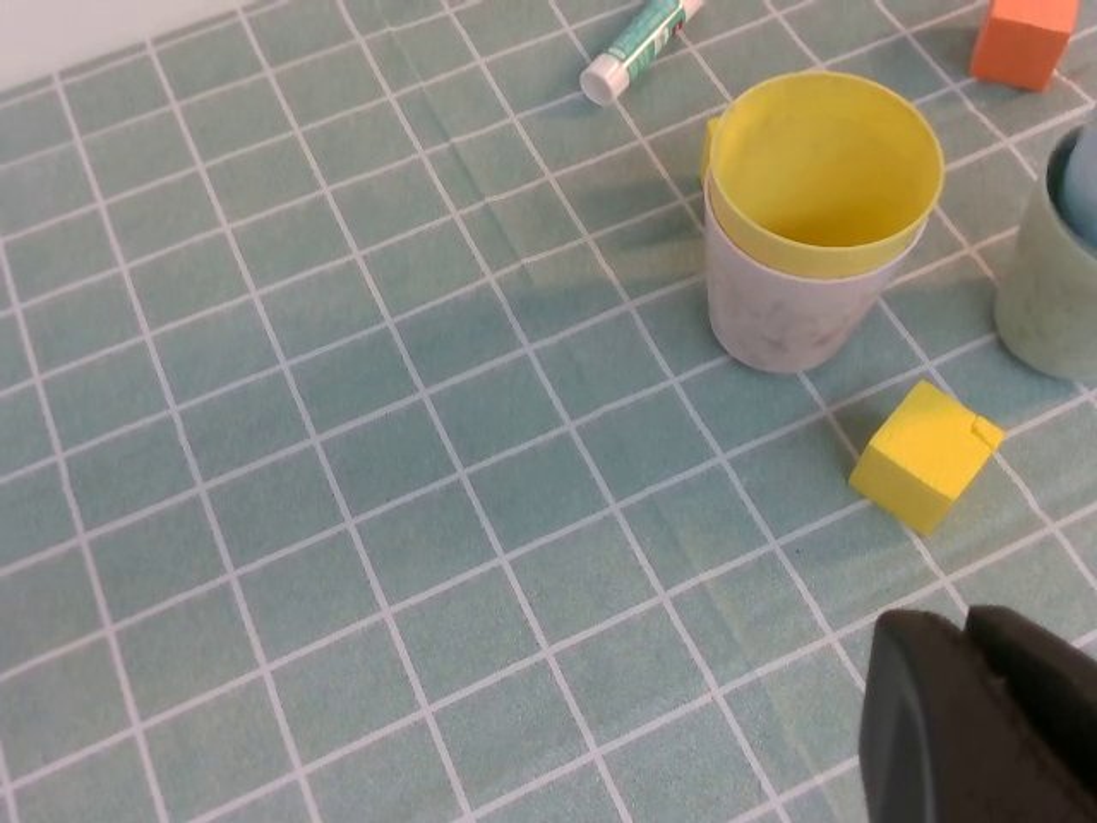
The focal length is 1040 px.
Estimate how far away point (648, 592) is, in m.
0.387
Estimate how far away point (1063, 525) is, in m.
0.394
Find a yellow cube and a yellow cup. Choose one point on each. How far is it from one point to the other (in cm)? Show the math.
Yellow cube: at (935, 444), depth ~ 37.2 cm
Yellow cup: at (828, 163), depth ~ 39.2 cm
Difference across the image ~ 11.0 cm
Depth difference = 39.2 - 37.2 = 2.0 cm
Straight-line distance = sqrt(difference across the image**2 + depth difference**2) = sqrt(11.0**2 + 2.0**2) = 11.2 cm
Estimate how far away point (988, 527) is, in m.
0.394
